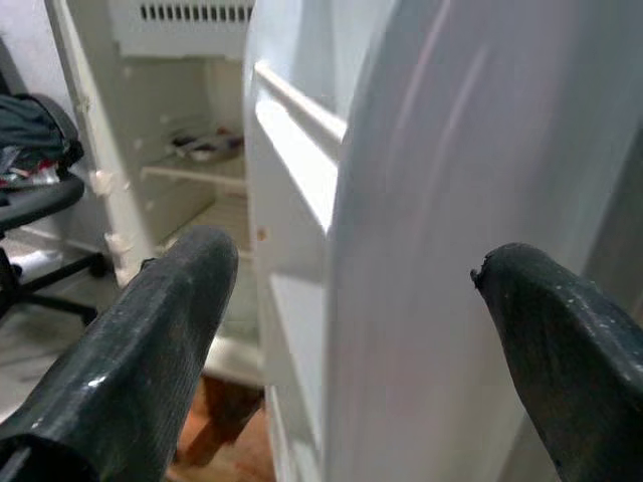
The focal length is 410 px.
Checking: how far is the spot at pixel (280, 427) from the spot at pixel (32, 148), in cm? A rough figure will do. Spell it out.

ninety-seven centimetres

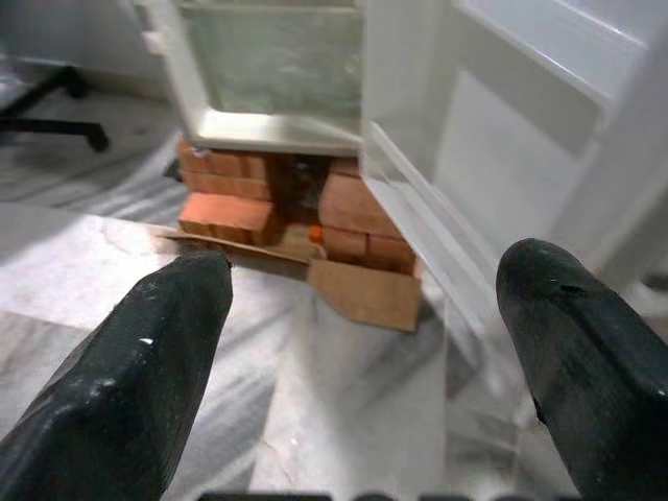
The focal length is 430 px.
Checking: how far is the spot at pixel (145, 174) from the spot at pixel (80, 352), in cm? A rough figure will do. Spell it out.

one hundred eighteen centimetres

